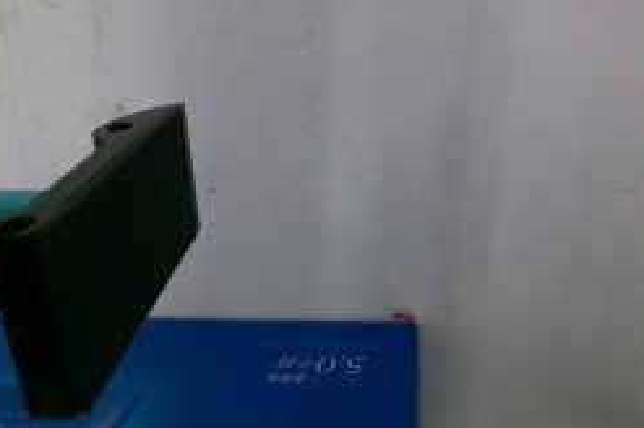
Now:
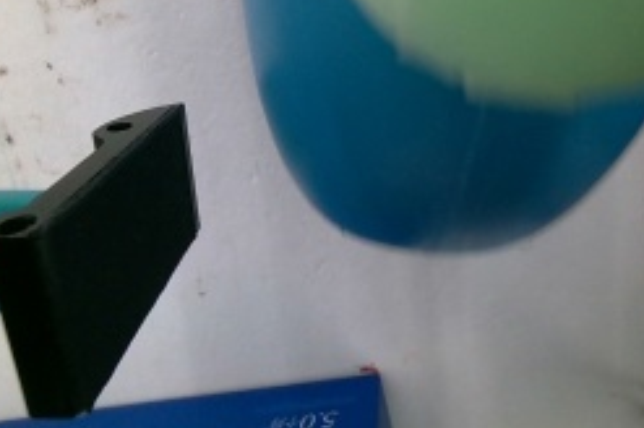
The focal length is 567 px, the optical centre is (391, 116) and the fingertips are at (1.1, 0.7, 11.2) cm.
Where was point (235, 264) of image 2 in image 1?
[261, 157]
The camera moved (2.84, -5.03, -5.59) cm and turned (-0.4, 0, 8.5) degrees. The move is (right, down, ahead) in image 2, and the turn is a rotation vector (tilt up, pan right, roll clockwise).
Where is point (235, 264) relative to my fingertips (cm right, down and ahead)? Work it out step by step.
Match in image 1: (261, 157)
Lens distortion: small
Without the rotation = (261, 157) rotated by (0.4, 0, -8.5) degrees = (268, 172)
Shift in y = 172 - 264 = -92 px
Pixels from centre = 172 - 116 = 56 px
Depth = (focal length × move down - pixels from centre × move ahead) / shift = (567 × (-5.03) - 56 × (-5.59)) / (-92) = (-2852.01 - (-313.04)) / (-92) = -2538.97 / (-92) = 27.6 cm
Right of the camera = (x - centre x) × depth / focal length = (235 - 391) × 27.6 / 567 = -7.6 cm
Down from the camera = (y - centre y) × depth / focal length = (264 - 116) × 27.6 / 567 = 7.2 cm
Offset = (right, down, depth) - fingertips = (-7.6, 7.2, 27.6) - (1.1, 0.7, 11.2) = (-8.7, 6.5, 16.4) cm
Between the fingers? no
